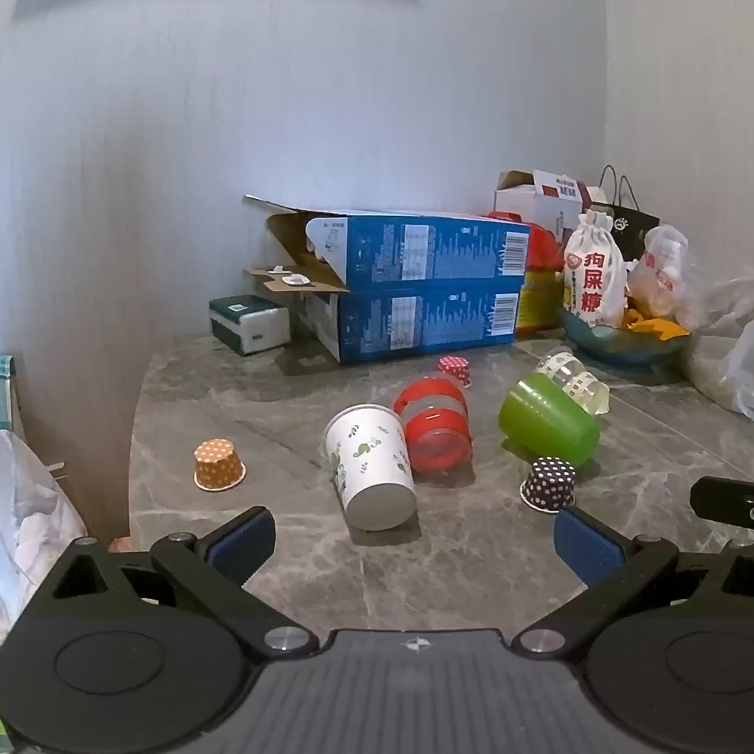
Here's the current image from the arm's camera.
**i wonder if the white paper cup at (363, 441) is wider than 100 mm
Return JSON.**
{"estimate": false}

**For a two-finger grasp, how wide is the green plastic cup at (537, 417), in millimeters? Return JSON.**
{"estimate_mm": 62}

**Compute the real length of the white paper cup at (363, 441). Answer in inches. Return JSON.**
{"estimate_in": 3.8}

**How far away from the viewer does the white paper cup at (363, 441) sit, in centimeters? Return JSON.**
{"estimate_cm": 31.4}

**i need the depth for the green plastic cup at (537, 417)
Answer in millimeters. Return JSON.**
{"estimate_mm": 380}

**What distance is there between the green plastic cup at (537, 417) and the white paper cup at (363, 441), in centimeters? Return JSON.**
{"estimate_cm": 16.3}

